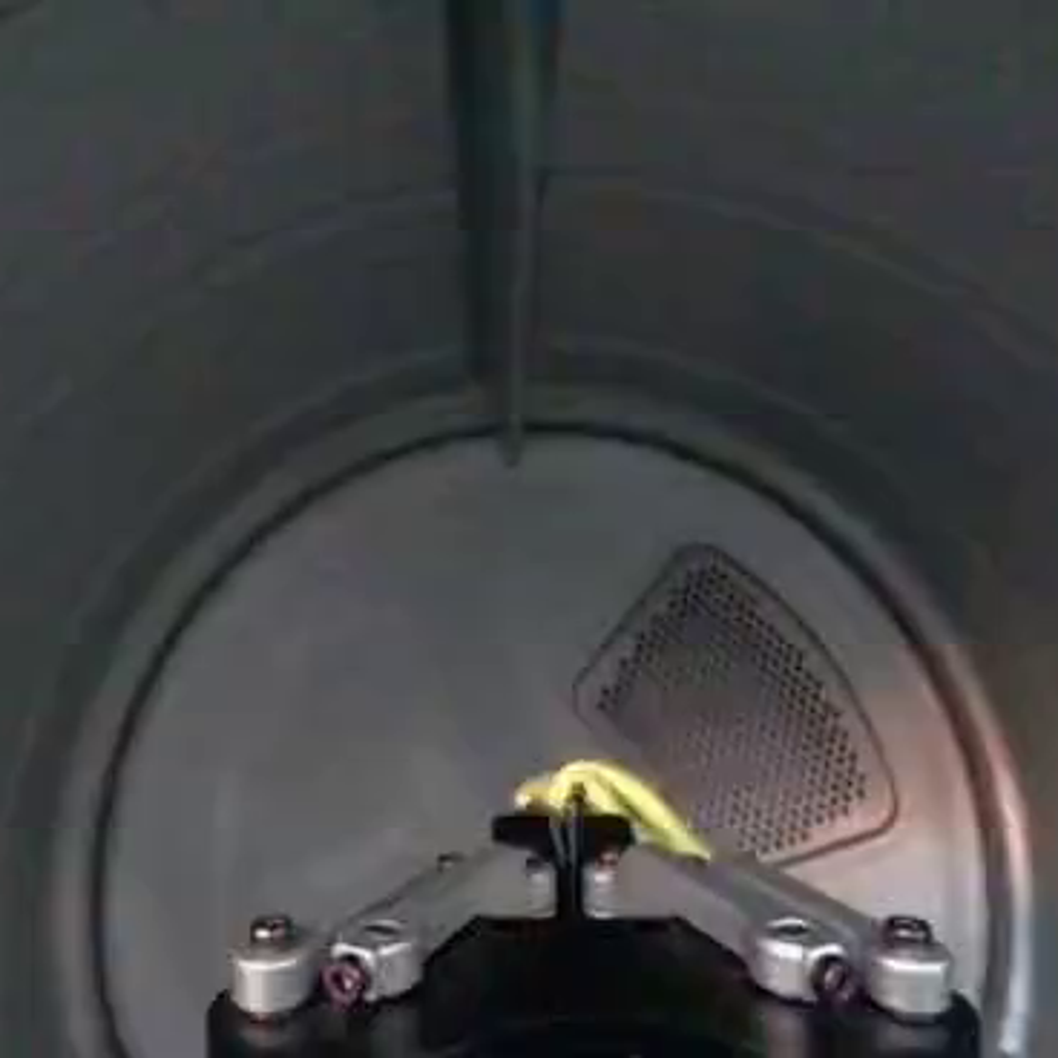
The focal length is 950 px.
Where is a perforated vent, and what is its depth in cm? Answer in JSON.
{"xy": [734, 705], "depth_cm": 68.0}
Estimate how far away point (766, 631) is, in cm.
67.9
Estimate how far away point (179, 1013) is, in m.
0.635
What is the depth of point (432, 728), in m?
0.688
